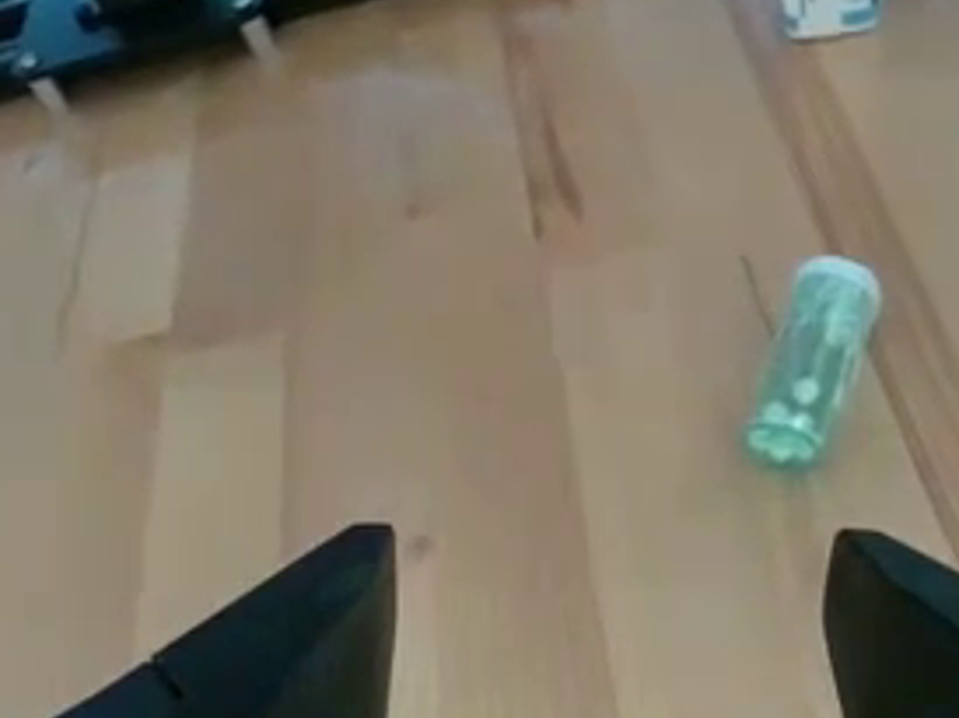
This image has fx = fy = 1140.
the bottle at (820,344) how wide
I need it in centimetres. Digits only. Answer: 2.5
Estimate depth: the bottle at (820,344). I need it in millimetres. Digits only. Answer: 328
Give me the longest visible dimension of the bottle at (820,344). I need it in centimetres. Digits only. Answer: 6.6
